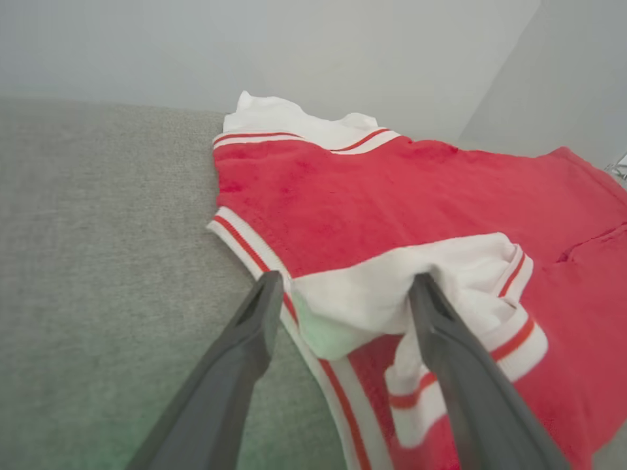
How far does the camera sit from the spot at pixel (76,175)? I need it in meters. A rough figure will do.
About 0.17 meters
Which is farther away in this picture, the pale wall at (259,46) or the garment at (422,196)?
The pale wall
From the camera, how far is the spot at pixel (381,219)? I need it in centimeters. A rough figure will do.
About 19 centimeters
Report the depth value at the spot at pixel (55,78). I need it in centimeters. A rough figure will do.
About 36 centimeters
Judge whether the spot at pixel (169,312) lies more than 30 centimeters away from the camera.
No
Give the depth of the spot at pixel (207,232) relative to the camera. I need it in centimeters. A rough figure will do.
About 16 centimeters
